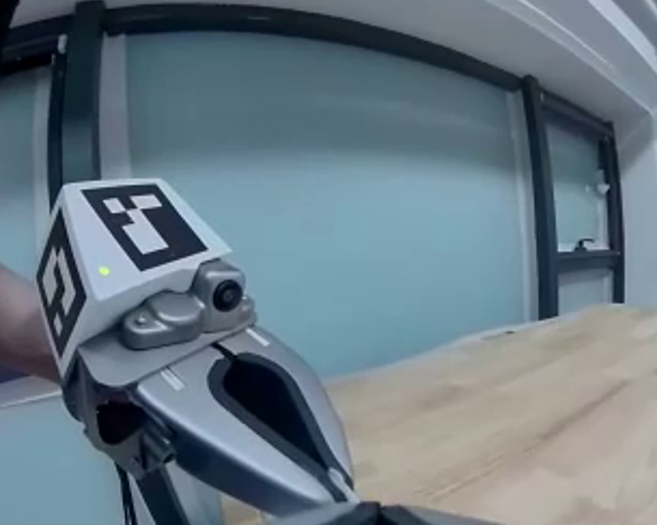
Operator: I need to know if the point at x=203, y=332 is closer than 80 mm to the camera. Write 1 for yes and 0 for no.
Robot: 0
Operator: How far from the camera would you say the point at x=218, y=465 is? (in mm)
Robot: Approximately 114 mm.
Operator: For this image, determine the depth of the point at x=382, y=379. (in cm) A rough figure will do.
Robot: Approximately 56 cm.
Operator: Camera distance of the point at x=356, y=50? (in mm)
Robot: Approximately 1107 mm.
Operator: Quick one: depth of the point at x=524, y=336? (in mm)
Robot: Approximately 707 mm.
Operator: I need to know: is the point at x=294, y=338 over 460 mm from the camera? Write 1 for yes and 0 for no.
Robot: 1
